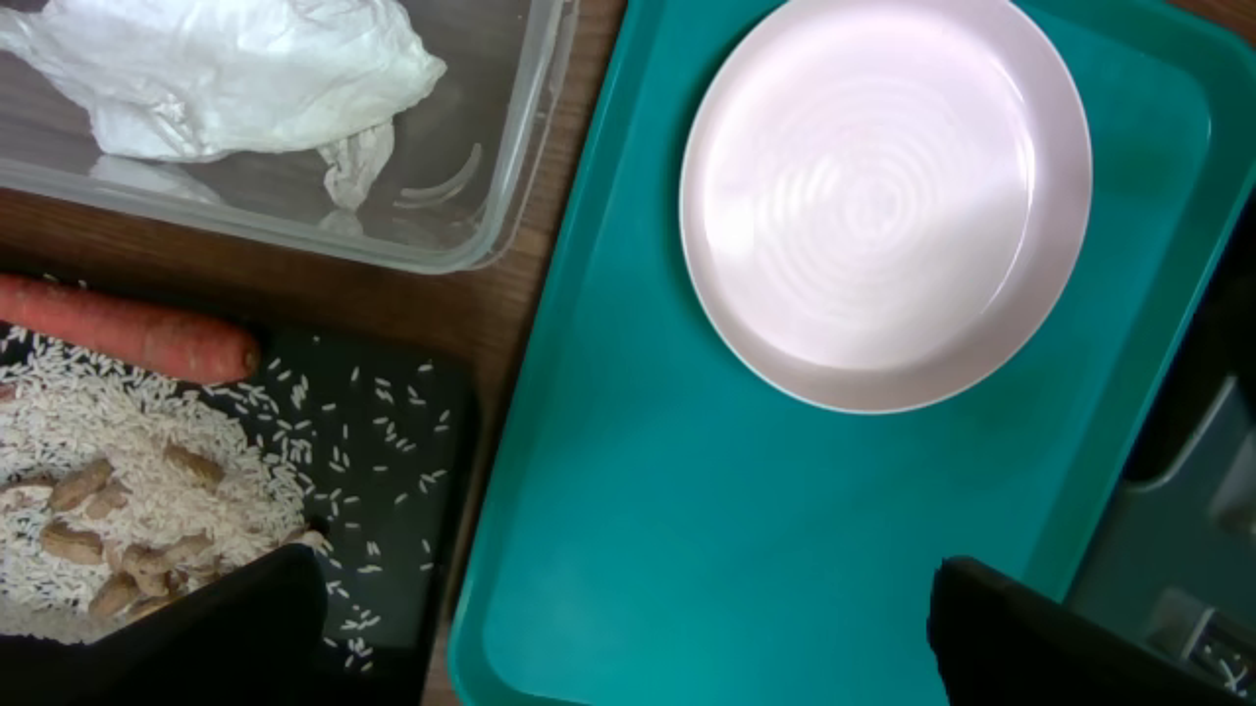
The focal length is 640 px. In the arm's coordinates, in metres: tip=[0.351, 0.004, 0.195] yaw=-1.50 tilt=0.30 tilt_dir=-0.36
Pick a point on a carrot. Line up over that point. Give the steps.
Carrot: at (181, 344)
Going straight down, the gripper lands at: (571, 350)
Gap right in the picture ≈ -0.152 m
Gap up in the picture ≈ 0.009 m
Picture right, in the arm's axes = (cos(yaw), sin(yaw)) = (cos(-1.50), sin(-1.50)) = (0.071, -0.997)
Picture up, in the arm's axes = (-sin(yaw), cos(yaw)) = (0.997, 0.071)
Move = gap right * picture right + gap up * picture up = -0.152 * (0.071, -0.997) + 0.009 * (0.997, 0.071) = (-0.002, 0.152) m
New position = tip + move = (0.351, 0.004) + (-0.002, 0.152) = (0.349, 0.156) m
Distance to move = sqrt((-0.002)^2 + 0.152^2) = 0.152 m
Lined up before the move (within 0.02 m)? 0.152 >= 0.02, so no
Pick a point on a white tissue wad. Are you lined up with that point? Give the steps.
White tissue wad: at (207, 79)
Going straight down, the gripper lands at: (571, 350)
Gap right in the picture ≈ -0.127 m
Gap up in the picture ≈ 0.103 m
Picture right, in the arm's axes = (cos(yaw), sin(yaw)) = (cos(-1.50), sin(-1.50)) = (0.071, -0.997)
Picture up, in the arm's axes = (-sin(yaw), cos(yaw)) = (0.997, 0.071)
Move = gap right * picture right + gap up * picture up = -0.127 * (0.071, -0.997) + 0.103 * (0.997, 0.071) = (0.094, 0.134) m
New position = tip + move = (0.351, 0.004) + (0.094, 0.134) = (0.445, 0.138) m
Distance to move = sqrt(0.094^2 + 0.134^2) = 0.164 m
Lined up (within 0.02 m)? 0.164 >= 0.02, so no
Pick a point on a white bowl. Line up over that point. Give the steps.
White bowl: at (888, 179)
Going straight down, the gripper lands at: (571, 350)
Gap right in the picture ≈ 0.142 m
Gap up in the picture ≈ 0.079 m
Picture right, in the arm's axes = (cos(yaw), sin(yaw)) = (cos(-1.50), sin(-1.50)) = (0.071, -0.997)
Picture up, in the arm's axes = (-sin(yaw), cos(yaw)) = (0.997, 0.071)
Move = gap right * picture right + gap up * picture up = 0.142 * (0.071, -0.997) + 0.079 * (0.997, 0.071) = (0.089, -0.136) m
New position = tip + move = (0.351, 0.004) + (0.089, -0.136) = (0.440, -0.132) m
Distance to move = sqrt(0.089^2 + (-0.136)^2) = 0.163 m
Lined up before the move (within 0.02 m)? 0.163 >= 0.02, so no
